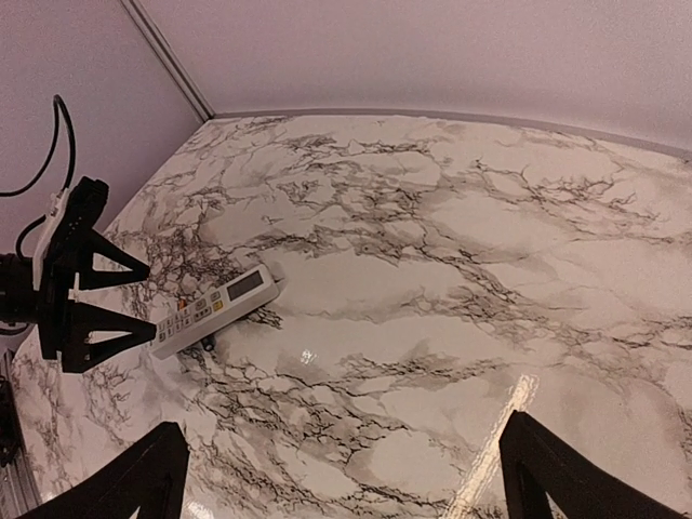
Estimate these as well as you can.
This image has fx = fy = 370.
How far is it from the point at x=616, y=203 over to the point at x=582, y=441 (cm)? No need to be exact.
21 centimeters.
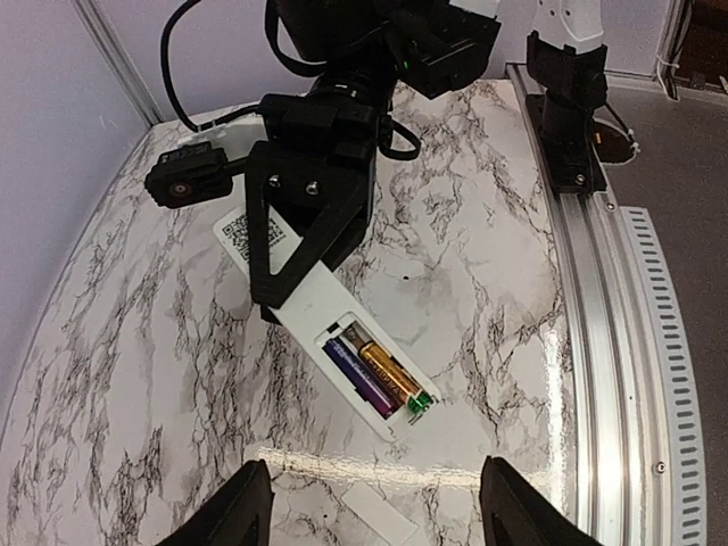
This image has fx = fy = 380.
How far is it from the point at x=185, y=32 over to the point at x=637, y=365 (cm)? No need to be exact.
83 centimeters.
